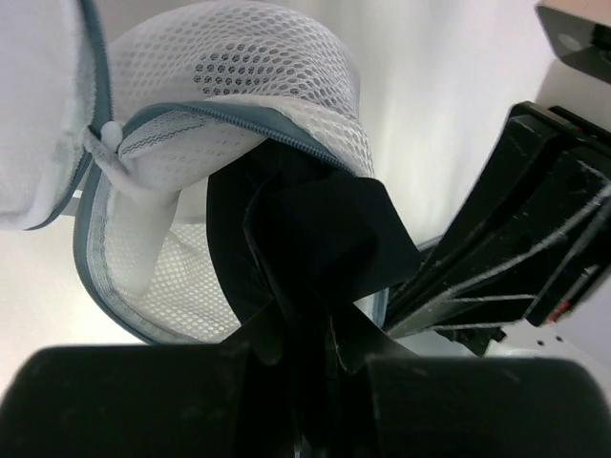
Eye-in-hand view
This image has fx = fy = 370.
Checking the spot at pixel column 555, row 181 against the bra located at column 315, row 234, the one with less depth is the bra located at column 315, row 234.
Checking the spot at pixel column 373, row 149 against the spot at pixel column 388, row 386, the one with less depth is the spot at pixel column 388, row 386.
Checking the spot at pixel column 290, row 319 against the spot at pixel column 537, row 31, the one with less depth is the spot at pixel column 290, row 319.
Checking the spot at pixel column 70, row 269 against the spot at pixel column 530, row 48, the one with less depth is the spot at pixel column 70, row 269.
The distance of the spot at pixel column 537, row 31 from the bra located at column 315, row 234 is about 50.4cm.
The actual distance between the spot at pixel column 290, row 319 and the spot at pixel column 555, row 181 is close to 12.8cm.
